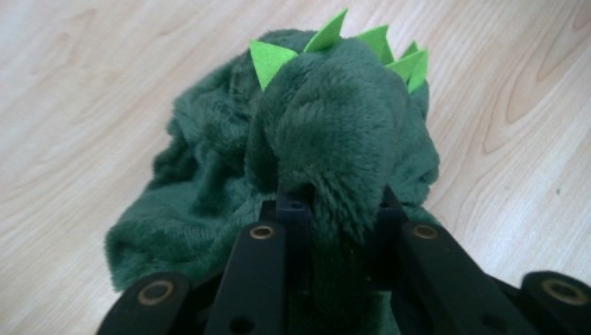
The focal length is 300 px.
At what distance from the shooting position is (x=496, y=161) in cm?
19.9

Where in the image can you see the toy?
(307, 159)

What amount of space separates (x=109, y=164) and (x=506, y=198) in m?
0.260

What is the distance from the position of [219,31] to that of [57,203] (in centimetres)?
15.5

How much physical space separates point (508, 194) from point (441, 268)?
0.574 ft

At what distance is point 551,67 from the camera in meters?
0.209

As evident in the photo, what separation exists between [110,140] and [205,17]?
10.6 centimetres

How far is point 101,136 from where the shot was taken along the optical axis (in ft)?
0.652

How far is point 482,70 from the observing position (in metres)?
0.208

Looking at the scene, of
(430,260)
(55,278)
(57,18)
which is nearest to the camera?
(430,260)

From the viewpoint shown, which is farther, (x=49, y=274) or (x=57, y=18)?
(x=57, y=18)

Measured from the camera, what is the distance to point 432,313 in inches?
2.12

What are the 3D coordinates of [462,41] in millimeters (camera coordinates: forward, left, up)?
(211, -117, 89)

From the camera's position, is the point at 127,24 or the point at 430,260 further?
the point at 127,24

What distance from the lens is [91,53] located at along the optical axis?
0.675 ft

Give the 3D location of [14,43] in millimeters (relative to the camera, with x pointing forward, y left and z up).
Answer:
(206, 192, 84)

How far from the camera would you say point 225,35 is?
209mm

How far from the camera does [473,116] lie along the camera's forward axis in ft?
0.668
